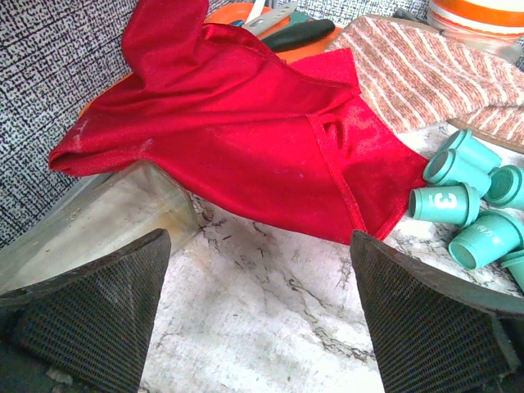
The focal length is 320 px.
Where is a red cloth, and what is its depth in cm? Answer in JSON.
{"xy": [279, 142], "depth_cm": 23.3}
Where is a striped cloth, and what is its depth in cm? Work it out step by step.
Pixel: (421, 78)
Opposite edges: (416, 128), (444, 37)
Apparent size = √((444 - 416)² + (128 - 37)²) = 95 px
Physical size ≈ 9.3 cm
Depth = focal length · physical size / apparent size = 320 · 9.3 / 95 = 31.3 cm
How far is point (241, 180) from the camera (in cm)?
22.6
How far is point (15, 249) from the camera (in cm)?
22.3
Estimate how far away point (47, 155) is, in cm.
29.0
